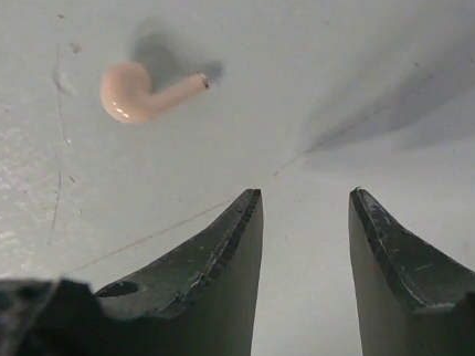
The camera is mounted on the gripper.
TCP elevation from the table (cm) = 1.8
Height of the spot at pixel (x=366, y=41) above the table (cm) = 0.0
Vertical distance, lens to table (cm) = 14.4
